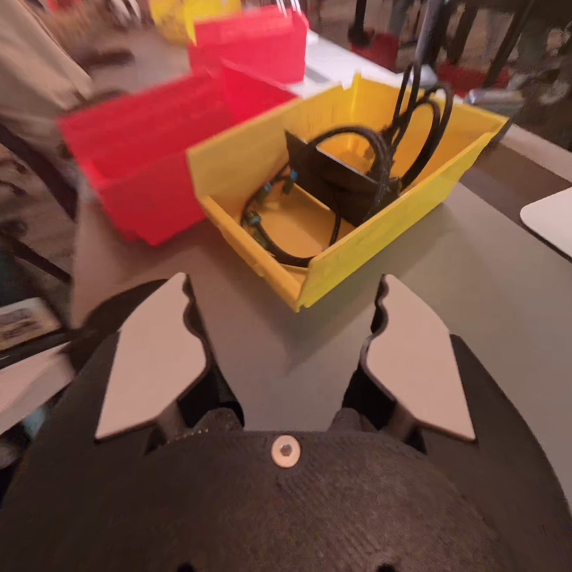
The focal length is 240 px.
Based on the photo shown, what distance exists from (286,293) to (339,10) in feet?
15.759

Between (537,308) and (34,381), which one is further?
(537,308)

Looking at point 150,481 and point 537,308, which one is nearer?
point 150,481

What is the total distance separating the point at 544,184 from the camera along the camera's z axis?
1.139ft

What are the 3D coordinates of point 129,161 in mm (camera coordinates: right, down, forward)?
(-270, -216, 414)

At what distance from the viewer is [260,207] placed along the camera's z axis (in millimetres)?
362

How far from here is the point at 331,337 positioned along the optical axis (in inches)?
9.96

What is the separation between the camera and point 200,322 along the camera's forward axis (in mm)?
266

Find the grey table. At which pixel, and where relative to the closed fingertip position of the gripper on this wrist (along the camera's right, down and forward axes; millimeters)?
(449, 294), offset (183, 17, 124)

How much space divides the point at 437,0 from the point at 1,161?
9.934 feet

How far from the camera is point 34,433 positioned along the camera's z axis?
0.126 meters

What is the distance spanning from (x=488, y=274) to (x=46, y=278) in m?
1.891

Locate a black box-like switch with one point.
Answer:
[328,176]

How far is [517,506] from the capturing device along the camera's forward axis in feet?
0.151

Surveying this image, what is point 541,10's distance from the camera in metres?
1.074

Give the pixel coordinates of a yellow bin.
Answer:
(371,244)

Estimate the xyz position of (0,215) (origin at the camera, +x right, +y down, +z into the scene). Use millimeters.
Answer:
(-1937, -478, 1627)

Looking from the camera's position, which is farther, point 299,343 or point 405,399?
point 299,343

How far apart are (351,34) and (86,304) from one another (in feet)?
11.215

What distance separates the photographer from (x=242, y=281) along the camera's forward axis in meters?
0.299
